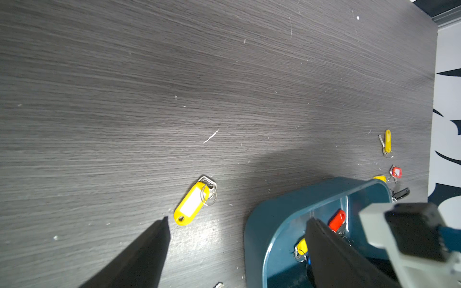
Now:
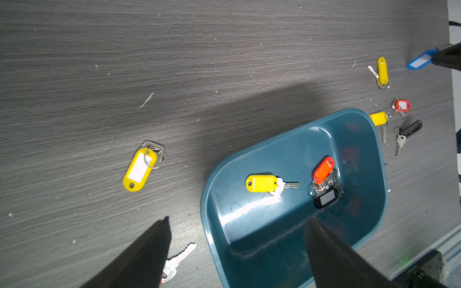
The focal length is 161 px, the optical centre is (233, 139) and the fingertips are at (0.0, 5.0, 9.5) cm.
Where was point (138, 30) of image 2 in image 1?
[218, 71]
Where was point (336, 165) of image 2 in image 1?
[346, 218]
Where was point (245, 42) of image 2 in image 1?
[297, 98]
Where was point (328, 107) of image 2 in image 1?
[347, 165]
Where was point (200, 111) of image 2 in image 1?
[252, 154]
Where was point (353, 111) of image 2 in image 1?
[379, 182]
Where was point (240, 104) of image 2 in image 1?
[284, 152]
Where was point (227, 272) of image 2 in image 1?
out of view
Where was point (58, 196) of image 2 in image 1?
[108, 222]
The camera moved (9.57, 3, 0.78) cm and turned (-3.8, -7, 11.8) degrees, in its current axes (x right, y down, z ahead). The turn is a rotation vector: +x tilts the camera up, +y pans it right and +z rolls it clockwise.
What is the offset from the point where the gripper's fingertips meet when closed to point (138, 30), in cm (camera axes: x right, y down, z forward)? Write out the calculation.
Match in image 1: (218, 71)
Lens distortion: small
With the camera's turn undone = (218, 71) rotated by (3.8, 7, -11.8) degrees = (222, 61)
Parallax in x = 222 - 138 = 84 px
Pixels from centre = 222 - 233 = -11 px
Depth = (focal length * move right - pixels from centre * move ahead) / parallax = (161 * 9.57 - (-11) * 0.78) / 84 = (1540.77 - (-8.58)) / 84 = 1549.35 / 84 = 18.4 cm
Right of the camera ~ -10.9 cm
Down from the camera ~ -11.7 cm
From the fingertips = (right, down, depth) - fingertips = (-10.9, -11.7, 18.4) - (0.0, 5.0, 9.5) = (-10.9, -16.7, 8.9) cm
Would the fingertips close on that exact spot? no
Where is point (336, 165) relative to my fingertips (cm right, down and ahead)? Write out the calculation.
Match in image 1: (346, 218)
Lens distortion: small
With the camera's turn undone = (346, 218) rotated by (3.8, 7, -11.8) degrees = (389, 184)
Parallax in x = 389 - 336 = 53 px
Pixels from centre = 389 - 233 = 156 px
Depth = (focal length * move right - pixels from centre * move ahead) / parallax = (161 * 9.57 - 156 * 0.78) / 53 = (1540.77 - 121.68) / 53 = 1419.09 / 53 = 26.8 cm
Right of the camera ~ 17.1 cm
Down from the camera ~ 4.0 cm
From the fingertips = (right, down, depth) - fingertips = (17.1, 4.0, 26.8) - (0.0, 5.0, 9.5) = (17.1, -1.0, 17.3) cm
Would the fingertips close on that exact spot? no
